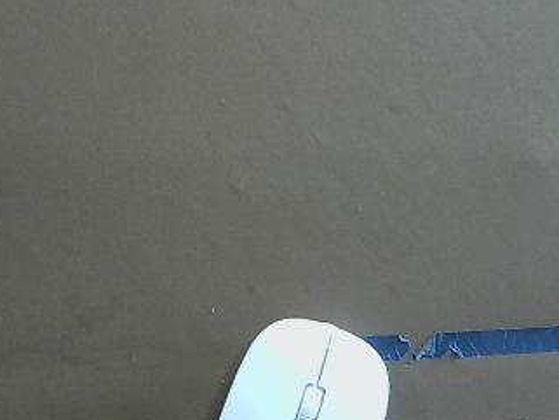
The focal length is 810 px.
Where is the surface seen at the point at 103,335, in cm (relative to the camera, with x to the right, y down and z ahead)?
(-6.5, 4.6, 30.8)

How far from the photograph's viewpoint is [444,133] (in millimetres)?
304

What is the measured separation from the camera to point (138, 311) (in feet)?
1.01

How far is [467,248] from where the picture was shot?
0.31 meters

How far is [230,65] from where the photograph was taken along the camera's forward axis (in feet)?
0.98

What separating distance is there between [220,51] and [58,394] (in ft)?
0.46

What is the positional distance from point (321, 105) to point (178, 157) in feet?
0.19

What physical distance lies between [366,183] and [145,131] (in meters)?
0.09

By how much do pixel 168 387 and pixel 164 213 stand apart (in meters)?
0.07

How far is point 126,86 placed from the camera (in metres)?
0.30

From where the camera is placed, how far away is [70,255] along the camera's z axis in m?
0.30

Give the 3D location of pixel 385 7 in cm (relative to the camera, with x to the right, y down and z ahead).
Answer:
(4.0, -7.6, 29.9)

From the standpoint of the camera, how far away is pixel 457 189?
12.05 inches

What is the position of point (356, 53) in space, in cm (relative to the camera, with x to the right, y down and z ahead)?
(2.9, -5.9, 30.0)

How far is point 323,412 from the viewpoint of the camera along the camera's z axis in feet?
0.95

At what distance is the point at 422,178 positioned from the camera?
0.30 meters

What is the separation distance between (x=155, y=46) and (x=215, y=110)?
0.03m

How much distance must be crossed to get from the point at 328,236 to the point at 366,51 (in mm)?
71
